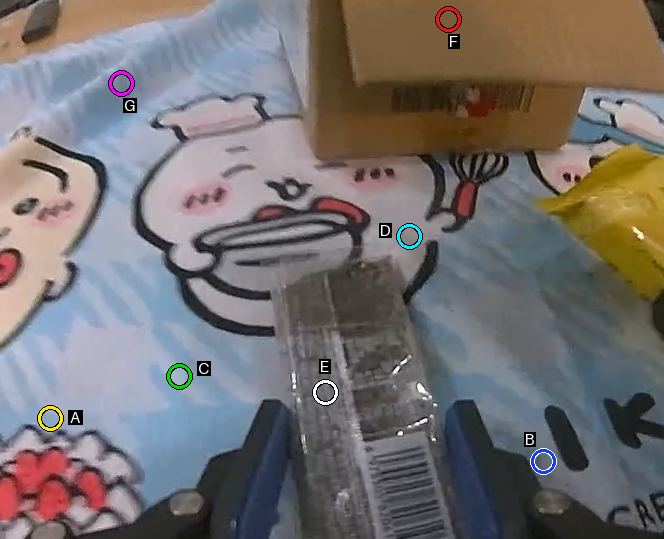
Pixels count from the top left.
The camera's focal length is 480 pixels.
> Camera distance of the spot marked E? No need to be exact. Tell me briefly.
Approximately 13 cm.
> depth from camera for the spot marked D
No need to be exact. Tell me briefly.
It's about 19 cm away.
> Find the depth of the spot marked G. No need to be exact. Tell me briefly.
It's 27 cm away.
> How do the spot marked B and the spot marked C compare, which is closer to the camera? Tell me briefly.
Should be the spot marked B.
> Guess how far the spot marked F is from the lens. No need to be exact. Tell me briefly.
The camera is 14 cm from the spot marked F.
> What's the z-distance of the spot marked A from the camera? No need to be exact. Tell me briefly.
14 cm, roughly.
